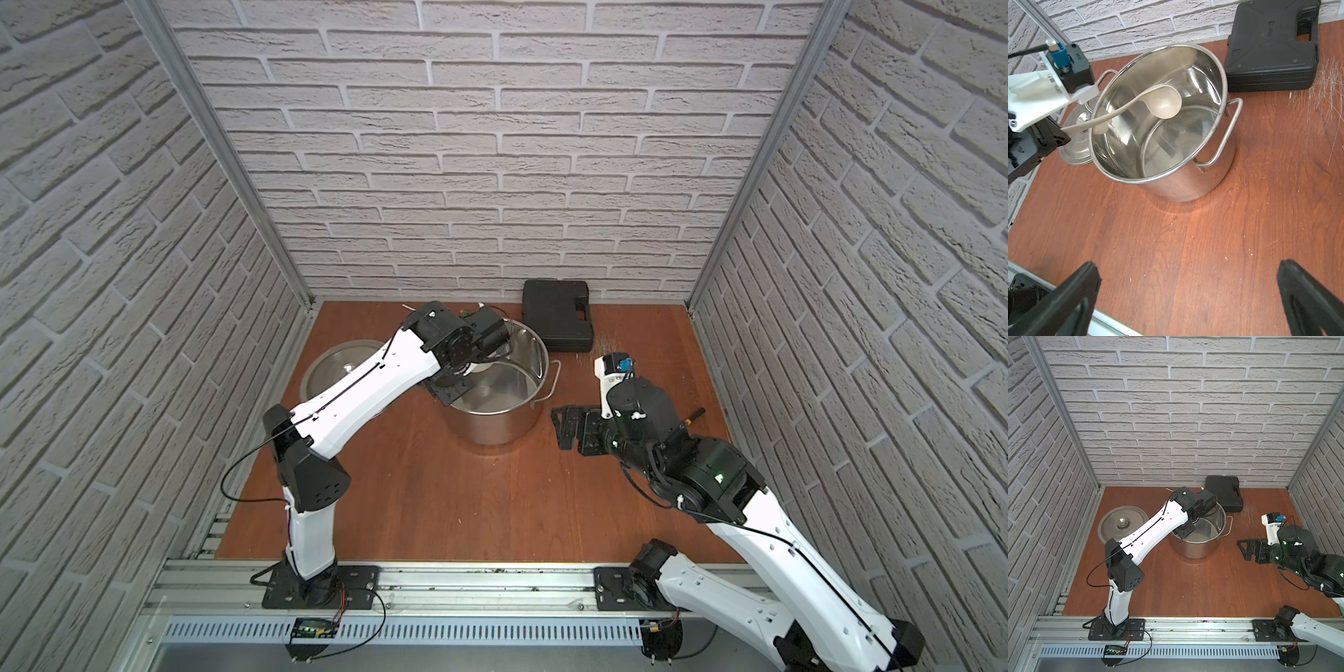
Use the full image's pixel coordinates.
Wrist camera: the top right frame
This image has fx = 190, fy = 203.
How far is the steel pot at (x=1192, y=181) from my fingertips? roughly 22.1 centimetres
